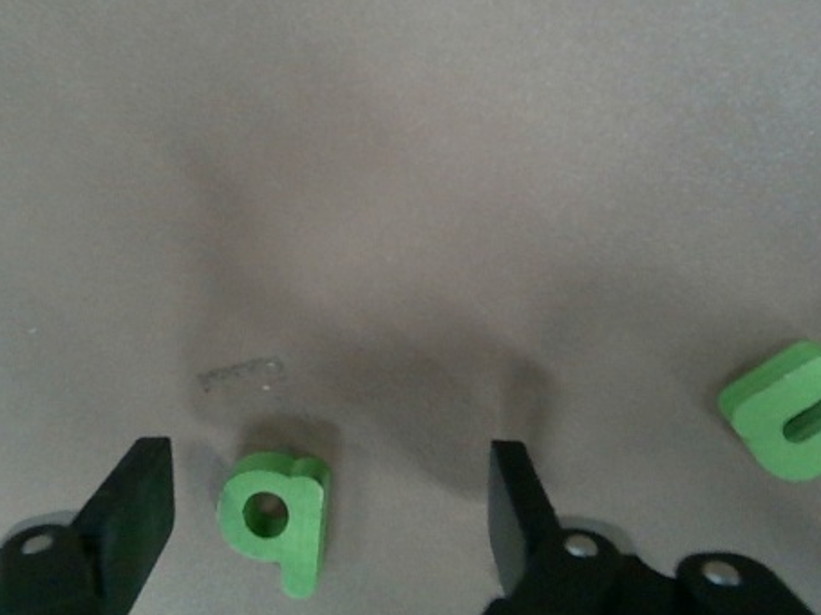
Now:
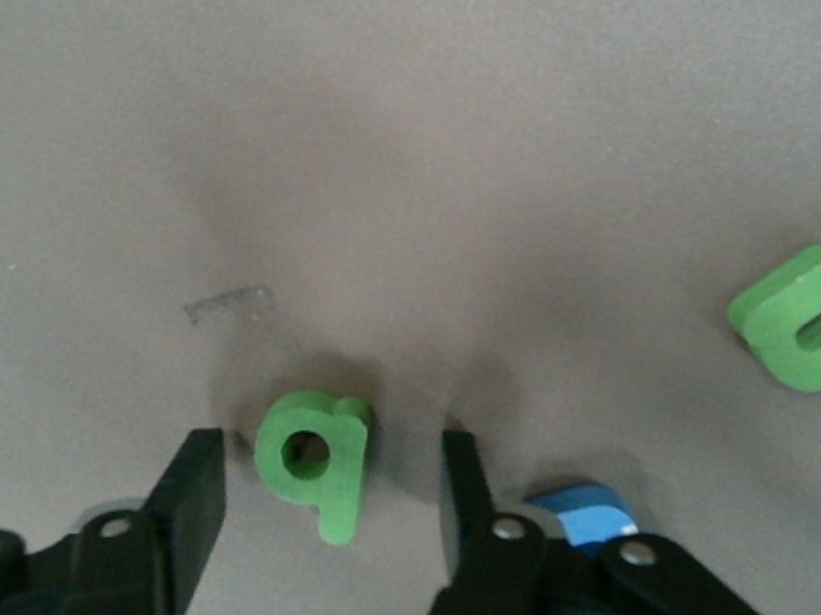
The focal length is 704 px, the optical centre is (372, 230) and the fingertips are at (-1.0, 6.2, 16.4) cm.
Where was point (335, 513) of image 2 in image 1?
[296, 568]
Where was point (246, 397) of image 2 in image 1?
[218, 461]
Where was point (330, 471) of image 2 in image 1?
[289, 529]
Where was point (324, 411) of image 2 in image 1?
[282, 472]
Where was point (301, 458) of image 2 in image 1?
[261, 517]
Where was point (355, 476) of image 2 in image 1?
[313, 533]
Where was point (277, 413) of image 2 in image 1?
[238, 474]
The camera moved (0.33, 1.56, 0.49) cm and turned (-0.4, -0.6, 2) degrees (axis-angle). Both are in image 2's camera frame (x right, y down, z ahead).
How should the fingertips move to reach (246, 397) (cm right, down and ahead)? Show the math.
Same point in image 1: (218, 461)
Lens distortion: small
Corrected for the turn = (218, 461) rotated by (0.4, 0.6, -2) degrees = (234, 460)
Disparity in y = 460 - 397 = 63 px
Pixels from centre = 460 - 230 = 230 px
Depth = (focal length · move down - pixels from centre · move ahead) / disparity = (704 · 1.56 - 230 · 0.49) / 63 = (1098.24 - 112.7) / 63 = 985.54 / 63 = 15.6 cm
Right of the camera = (x - centre x) · depth / focal length = (246 - 372) · 15.6 / 704 = -2.8 cm
Down from the camera = (y - centre y) · depth / focal length = (397 - 230) · 15.6 / 704 = 3.7 cm
From the fingertips = (right, down, depth) - fingertips = (-2.8, 3.7, 15.6) - (-1.0, 6.2, 16.4) = (-1.8, -2.5, -0.8) cm
Would the fingertips close on that exact spot? no
